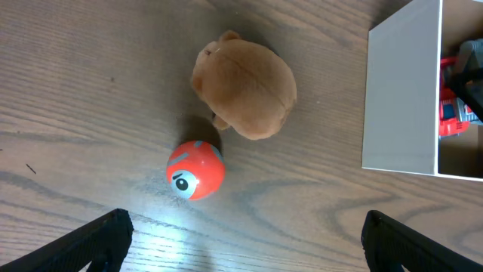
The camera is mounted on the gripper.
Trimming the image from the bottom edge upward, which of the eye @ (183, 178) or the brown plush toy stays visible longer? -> the brown plush toy
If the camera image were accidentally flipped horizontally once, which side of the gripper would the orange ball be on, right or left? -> right
